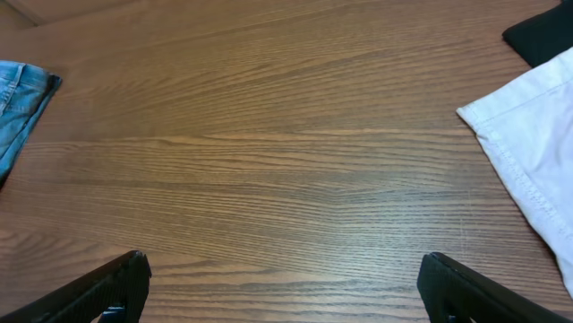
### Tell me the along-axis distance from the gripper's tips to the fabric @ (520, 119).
201 mm

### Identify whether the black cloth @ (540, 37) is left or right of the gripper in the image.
Right

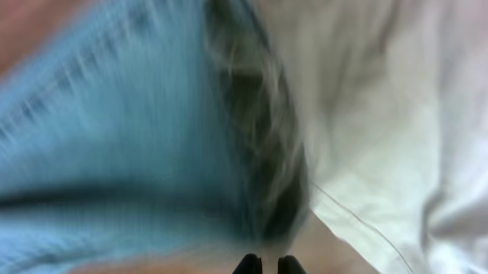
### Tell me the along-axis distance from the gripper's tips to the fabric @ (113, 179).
104 mm

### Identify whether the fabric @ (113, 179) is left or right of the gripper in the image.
Left

